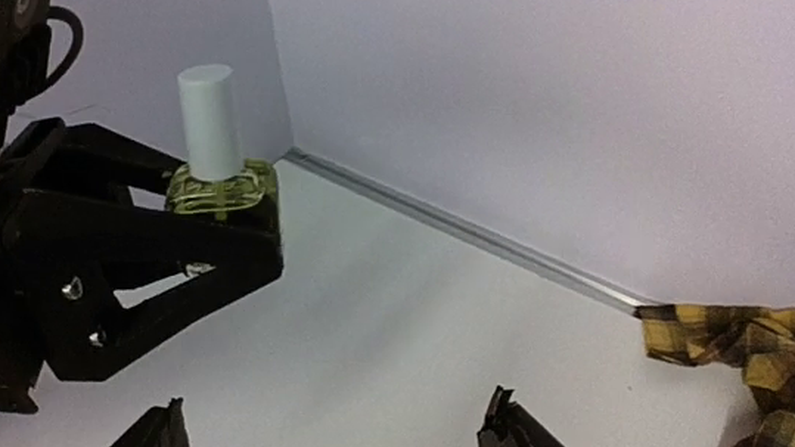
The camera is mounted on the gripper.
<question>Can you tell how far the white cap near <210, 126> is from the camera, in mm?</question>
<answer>Approximately 131 millimetres.</answer>
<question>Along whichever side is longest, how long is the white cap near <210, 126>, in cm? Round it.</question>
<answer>It measures roughly 3 centimetres.</answer>
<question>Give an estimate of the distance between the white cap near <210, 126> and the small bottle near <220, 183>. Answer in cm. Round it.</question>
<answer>Straight line: 2 centimetres.</answer>
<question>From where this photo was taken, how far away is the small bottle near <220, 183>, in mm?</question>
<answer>Looks like 144 millimetres.</answer>
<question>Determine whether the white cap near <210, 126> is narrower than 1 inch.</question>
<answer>Yes.</answer>
